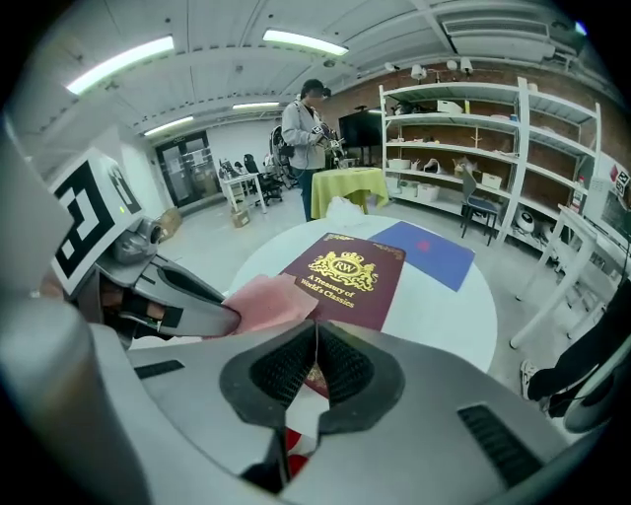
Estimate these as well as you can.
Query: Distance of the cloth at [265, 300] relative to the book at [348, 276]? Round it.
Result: About 4 in.
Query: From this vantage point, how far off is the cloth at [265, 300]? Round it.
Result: About 6 in.
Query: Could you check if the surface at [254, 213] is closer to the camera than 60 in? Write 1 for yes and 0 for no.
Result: 0
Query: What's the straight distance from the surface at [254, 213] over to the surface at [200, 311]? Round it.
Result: About 125 in.
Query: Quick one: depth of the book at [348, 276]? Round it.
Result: About 8 in.
